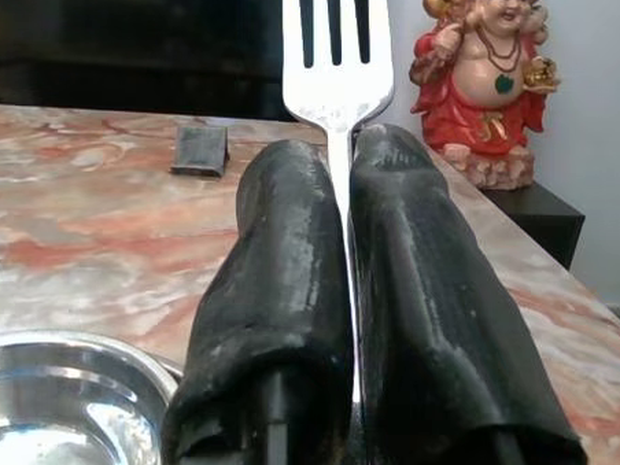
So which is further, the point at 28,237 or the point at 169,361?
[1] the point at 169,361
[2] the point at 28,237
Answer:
2
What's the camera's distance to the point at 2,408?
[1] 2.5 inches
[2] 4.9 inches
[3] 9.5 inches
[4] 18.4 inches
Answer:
3
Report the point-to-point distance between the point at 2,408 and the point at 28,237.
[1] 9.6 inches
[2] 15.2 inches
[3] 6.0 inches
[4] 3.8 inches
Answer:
1
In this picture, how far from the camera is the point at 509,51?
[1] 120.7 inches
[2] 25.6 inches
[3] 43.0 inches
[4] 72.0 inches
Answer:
3
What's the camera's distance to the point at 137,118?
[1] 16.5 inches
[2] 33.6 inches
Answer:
2
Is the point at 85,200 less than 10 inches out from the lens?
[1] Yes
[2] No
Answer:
2
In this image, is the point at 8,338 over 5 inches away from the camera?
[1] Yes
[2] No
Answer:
1
